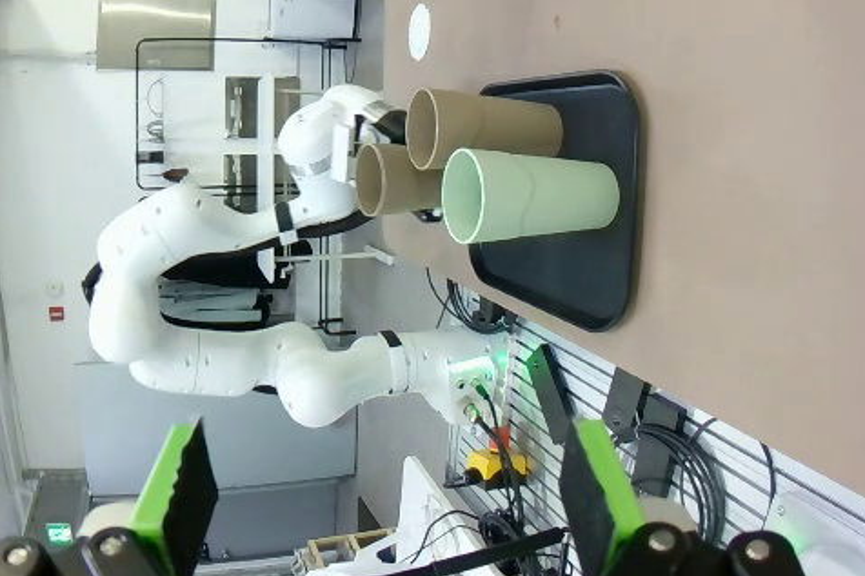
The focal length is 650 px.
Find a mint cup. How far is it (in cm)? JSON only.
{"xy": [502, 195], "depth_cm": 55.1}
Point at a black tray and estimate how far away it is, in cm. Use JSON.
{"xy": [575, 275], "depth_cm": 68.0}
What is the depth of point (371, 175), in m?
0.776
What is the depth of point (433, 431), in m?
3.355
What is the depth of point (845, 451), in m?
0.344
